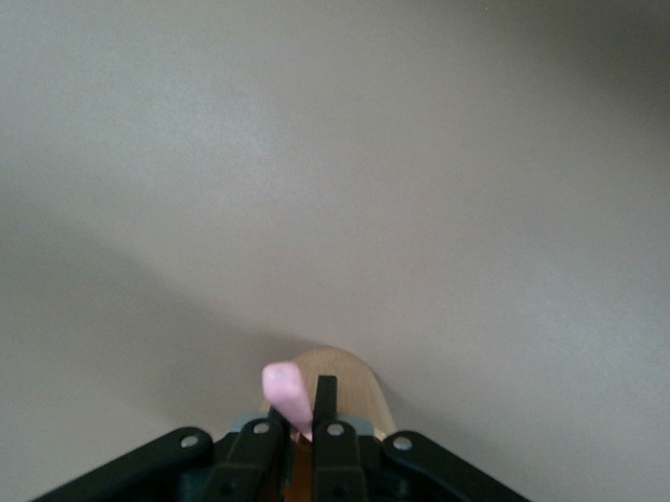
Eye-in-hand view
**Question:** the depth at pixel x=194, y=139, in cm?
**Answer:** The camera is 29.1 cm from pixel x=194, y=139.

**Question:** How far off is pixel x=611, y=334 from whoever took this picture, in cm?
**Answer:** I'd estimate 29.5 cm.

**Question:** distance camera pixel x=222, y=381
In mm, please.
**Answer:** The depth is 292 mm.

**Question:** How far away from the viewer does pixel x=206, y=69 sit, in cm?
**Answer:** Depth: 29.1 cm.

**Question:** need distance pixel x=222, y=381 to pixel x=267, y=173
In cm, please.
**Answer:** Around 15.4 cm.

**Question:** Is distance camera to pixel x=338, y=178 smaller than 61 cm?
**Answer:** yep

